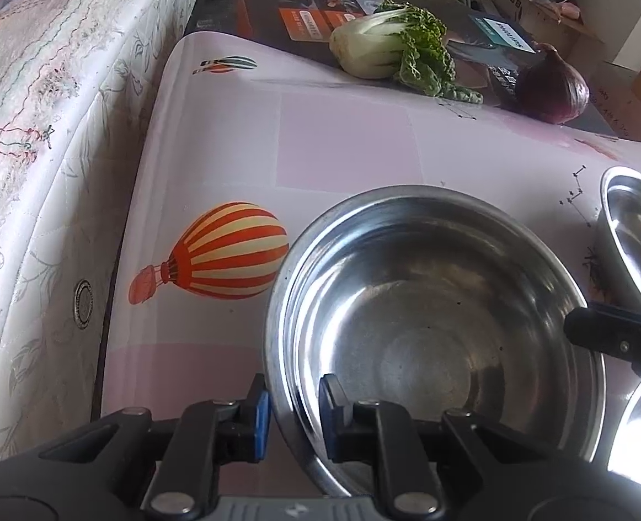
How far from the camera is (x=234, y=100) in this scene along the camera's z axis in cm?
29.5

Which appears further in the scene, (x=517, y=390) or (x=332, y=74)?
(x=332, y=74)

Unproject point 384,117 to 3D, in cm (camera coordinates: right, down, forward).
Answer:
(5.1, -11.3, 30.7)

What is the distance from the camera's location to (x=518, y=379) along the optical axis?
0.180 metres

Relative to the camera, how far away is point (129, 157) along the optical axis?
431 millimetres

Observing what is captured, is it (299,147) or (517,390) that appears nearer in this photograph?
(517,390)

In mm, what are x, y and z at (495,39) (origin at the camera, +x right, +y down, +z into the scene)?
(302, -379, 583)

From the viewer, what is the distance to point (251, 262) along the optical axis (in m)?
0.220

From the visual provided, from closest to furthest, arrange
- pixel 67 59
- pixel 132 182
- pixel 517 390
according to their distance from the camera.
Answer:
pixel 517 390, pixel 67 59, pixel 132 182

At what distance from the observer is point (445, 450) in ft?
0.272

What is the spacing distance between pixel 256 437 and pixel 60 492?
50 millimetres

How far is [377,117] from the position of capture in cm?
30.5

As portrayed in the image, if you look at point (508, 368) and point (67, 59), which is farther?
point (67, 59)

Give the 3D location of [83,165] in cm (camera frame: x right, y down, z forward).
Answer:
(-20.5, -8.6, 30.9)

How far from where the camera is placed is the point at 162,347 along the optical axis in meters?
0.192

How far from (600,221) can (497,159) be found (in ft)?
0.324

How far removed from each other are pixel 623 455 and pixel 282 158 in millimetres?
297

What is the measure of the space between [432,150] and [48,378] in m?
0.332

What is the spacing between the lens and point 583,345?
0.157 meters

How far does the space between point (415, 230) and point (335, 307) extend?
52mm

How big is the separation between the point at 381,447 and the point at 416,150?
25.4 centimetres

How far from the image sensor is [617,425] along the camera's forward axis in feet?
0.552

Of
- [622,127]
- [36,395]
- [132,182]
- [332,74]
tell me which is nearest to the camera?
[36,395]
